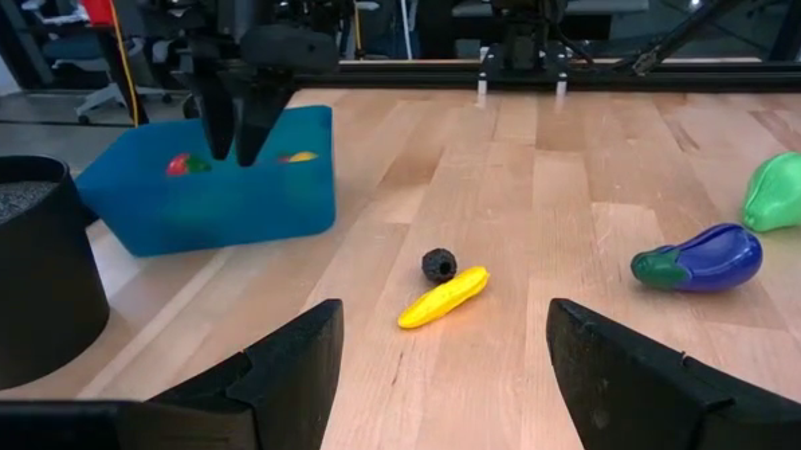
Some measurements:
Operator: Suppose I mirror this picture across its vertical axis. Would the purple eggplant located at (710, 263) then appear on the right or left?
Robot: Left.
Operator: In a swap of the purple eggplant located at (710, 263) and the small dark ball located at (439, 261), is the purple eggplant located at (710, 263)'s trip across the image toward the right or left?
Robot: Left.
